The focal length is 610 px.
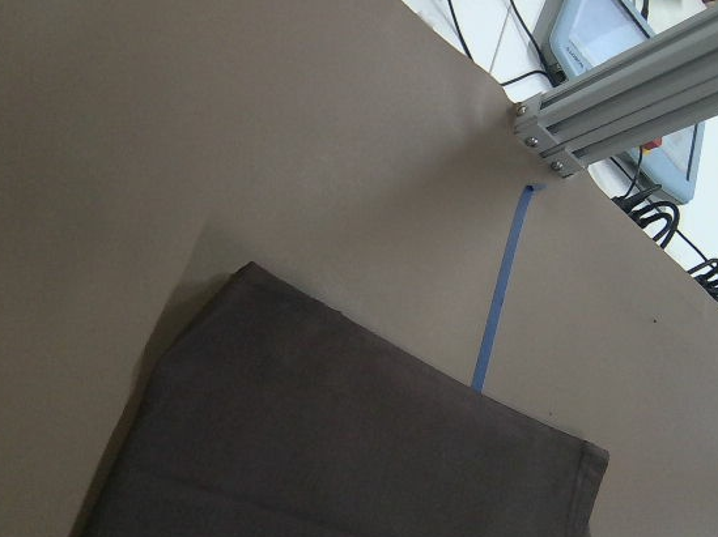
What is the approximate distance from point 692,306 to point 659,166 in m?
0.235

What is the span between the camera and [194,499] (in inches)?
10.92

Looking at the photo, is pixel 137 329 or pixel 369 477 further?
pixel 369 477

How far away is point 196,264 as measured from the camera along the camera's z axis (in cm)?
30.3

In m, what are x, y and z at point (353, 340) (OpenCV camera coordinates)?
(-0.003, 0.041, 0.347)

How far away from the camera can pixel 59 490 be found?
24.8 centimetres

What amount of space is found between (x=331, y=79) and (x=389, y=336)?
164mm

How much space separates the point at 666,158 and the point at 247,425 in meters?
0.681

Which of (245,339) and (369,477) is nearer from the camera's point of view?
(245,339)

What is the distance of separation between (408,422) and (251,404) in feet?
0.335

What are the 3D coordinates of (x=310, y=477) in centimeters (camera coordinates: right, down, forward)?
(-2.5, 10.8, 31.4)

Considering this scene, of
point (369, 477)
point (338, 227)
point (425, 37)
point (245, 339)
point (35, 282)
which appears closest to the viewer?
point (35, 282)

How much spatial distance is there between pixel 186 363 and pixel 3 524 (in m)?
0.094

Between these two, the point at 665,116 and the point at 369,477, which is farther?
the point at 665,116

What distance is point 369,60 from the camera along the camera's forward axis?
40.3cm

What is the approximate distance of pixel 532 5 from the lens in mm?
731

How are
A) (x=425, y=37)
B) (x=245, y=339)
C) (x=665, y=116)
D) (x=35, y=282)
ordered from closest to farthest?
(x=35, y=282)
(x=245, y=339)
(x=665, y=116)
(x=425, y=37)

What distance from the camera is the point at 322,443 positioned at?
0.322 metres

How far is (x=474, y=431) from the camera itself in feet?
1.268

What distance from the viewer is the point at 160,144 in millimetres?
305

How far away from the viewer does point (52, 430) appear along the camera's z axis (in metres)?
0.251

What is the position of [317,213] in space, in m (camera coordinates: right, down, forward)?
(-0.024, -0.032, 0.352)

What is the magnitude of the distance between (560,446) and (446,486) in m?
0.112
